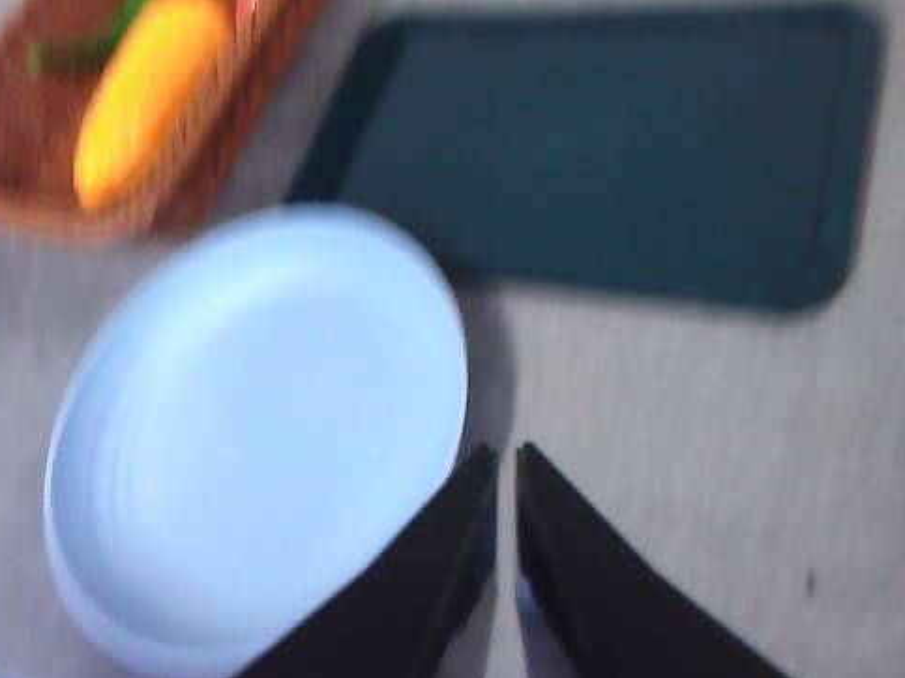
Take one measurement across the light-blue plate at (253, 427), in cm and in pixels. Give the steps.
Actual span ≈ 20.1 cm
Edges: (68, 610), (425, 253)
Apparent span = √((425 − 68)² + (610 − 253)²) = 505 px
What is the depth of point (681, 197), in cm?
35.5
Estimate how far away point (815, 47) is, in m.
0.368
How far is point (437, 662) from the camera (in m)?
0.072
